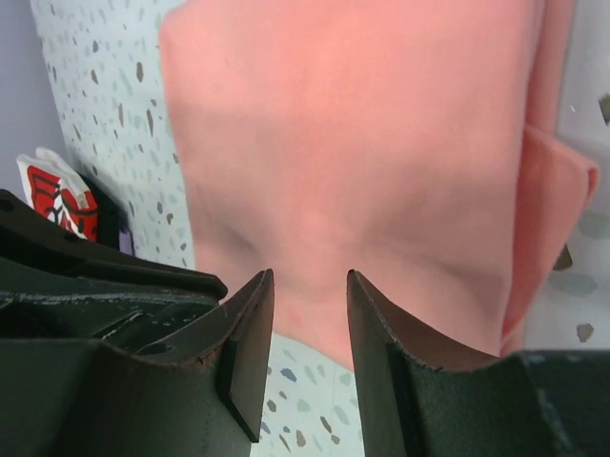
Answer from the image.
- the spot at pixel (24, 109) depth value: 0.580 m.
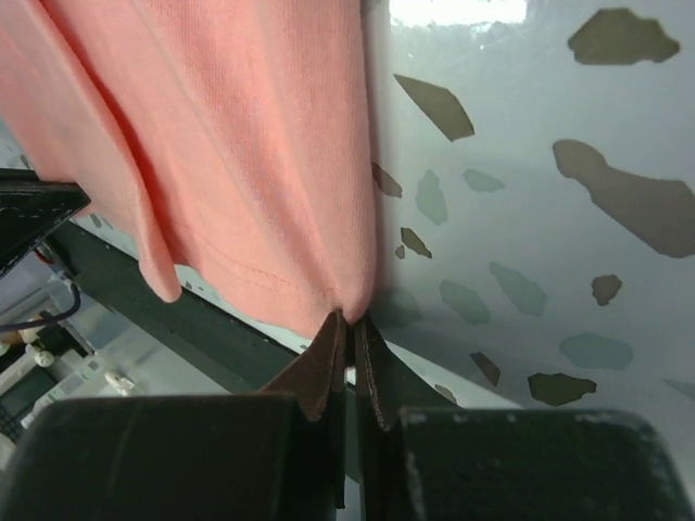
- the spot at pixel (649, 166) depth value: 0.066 m.
